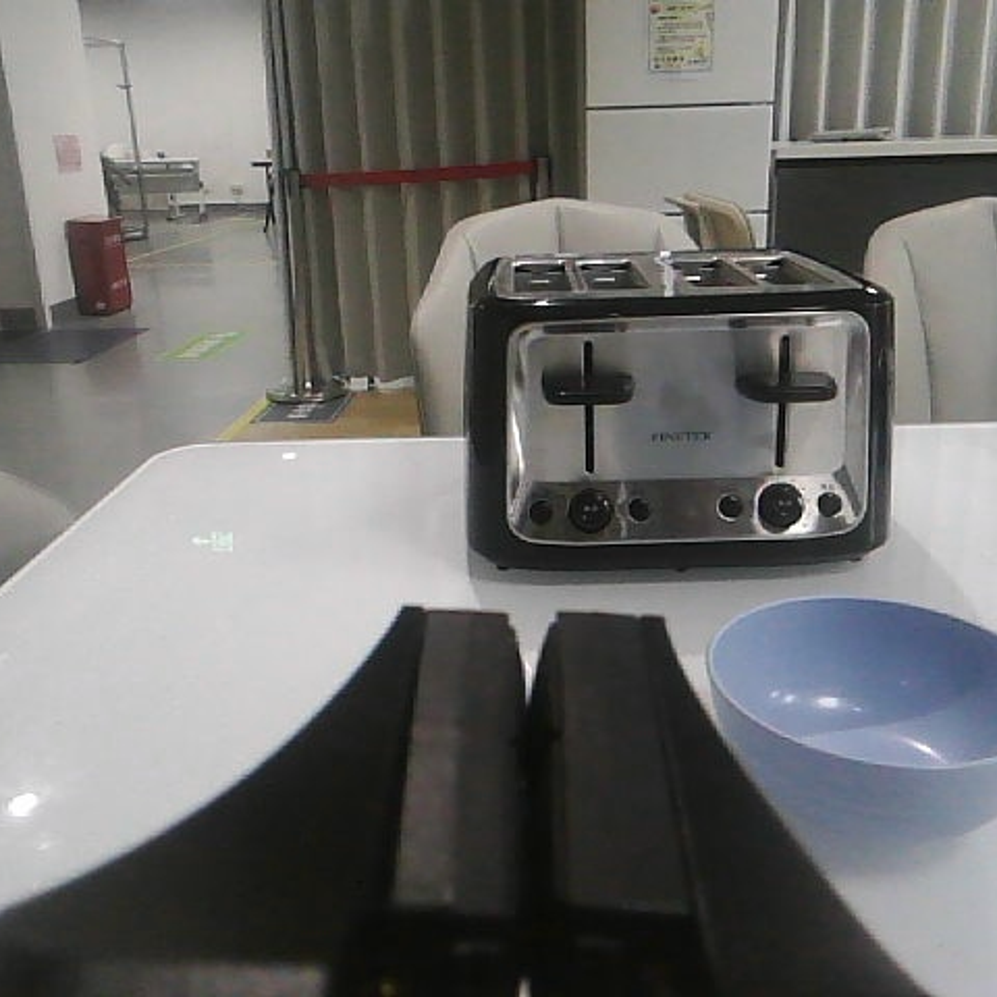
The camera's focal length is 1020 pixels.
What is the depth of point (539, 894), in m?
0.074
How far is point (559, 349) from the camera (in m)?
0.577
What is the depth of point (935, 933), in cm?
34.6
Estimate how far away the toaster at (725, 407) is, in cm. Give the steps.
True span ≈ 24.6 cm
Opposite edges: (468, 412), (890, 405)
Span in the image = √((890 - 468)² + (412 - 405)²) = 422 px
Distance = focal length × true span / span in the image = 1020 × 24.6 / 422 = 59.5 cm
